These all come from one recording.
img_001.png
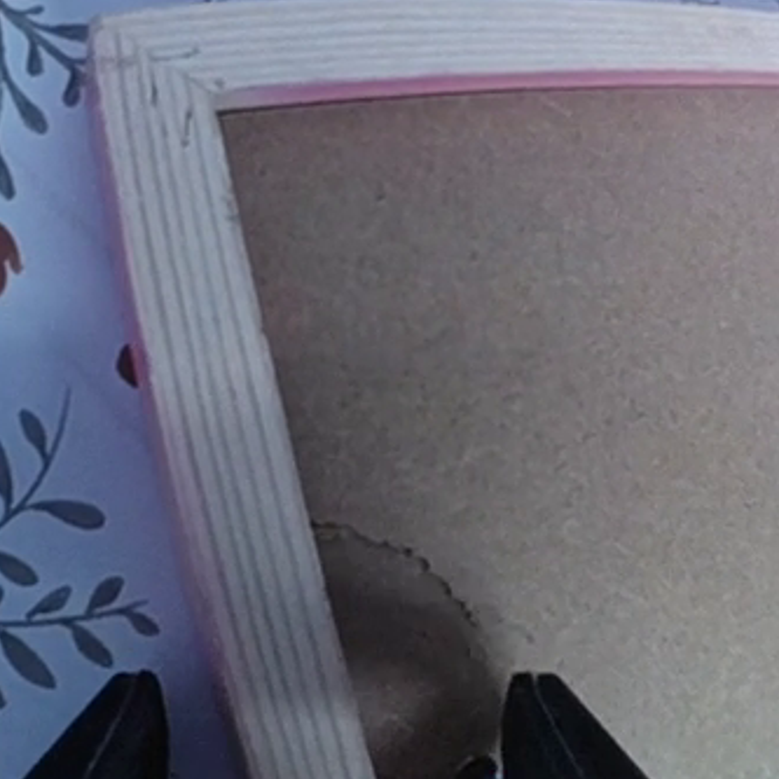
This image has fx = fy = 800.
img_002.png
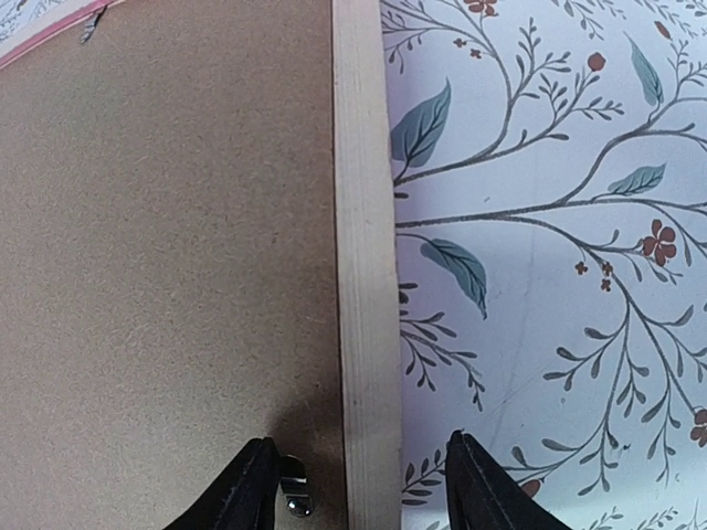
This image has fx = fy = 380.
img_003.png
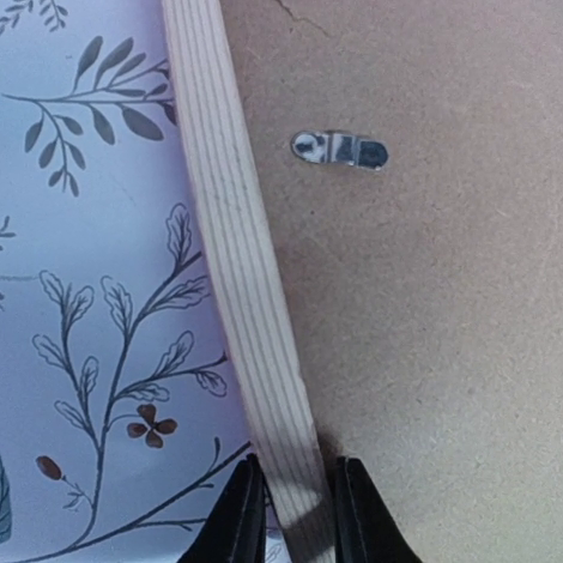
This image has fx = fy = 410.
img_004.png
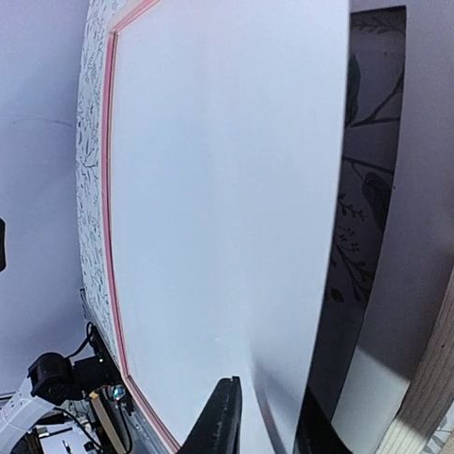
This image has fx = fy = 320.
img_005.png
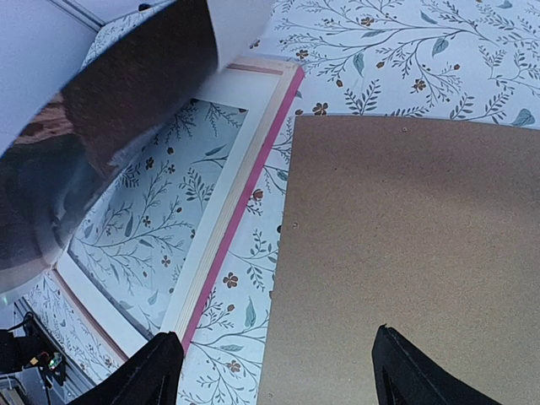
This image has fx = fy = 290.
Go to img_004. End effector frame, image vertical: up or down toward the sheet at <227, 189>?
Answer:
Should be up.
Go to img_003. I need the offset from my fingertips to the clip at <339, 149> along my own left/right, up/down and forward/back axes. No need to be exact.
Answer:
0 in to the right, 3 in up and 2 in forward, relative to the hand.
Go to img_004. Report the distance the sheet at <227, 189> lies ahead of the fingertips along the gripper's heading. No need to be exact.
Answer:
3 in.
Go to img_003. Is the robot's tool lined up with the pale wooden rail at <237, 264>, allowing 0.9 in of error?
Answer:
no
